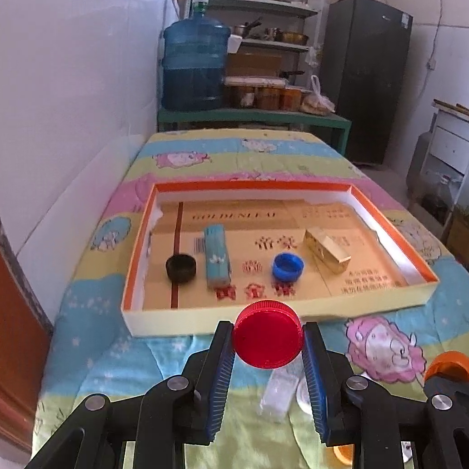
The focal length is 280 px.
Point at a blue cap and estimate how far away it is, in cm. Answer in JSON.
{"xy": [288, 267], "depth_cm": 28.9}
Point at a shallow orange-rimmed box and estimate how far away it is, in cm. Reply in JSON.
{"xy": [245, 311], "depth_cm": 11.5}
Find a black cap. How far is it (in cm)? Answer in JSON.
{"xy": [181, 267], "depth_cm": 25.8}
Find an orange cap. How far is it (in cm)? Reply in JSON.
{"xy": [451, 366], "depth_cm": 11.7}
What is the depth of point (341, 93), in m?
1.816
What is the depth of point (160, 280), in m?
0.257
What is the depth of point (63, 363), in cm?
17.0
